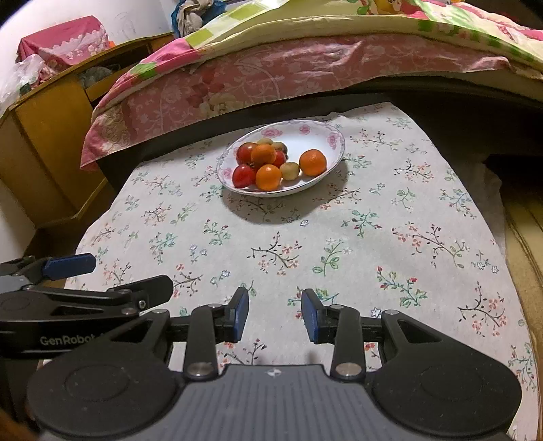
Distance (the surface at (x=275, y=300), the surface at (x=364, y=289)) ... 0.082 meters.
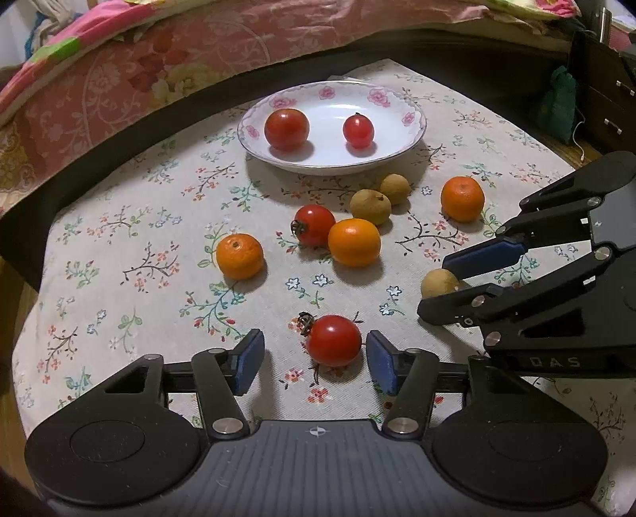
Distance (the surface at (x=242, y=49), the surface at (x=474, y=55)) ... 0.524 meters.
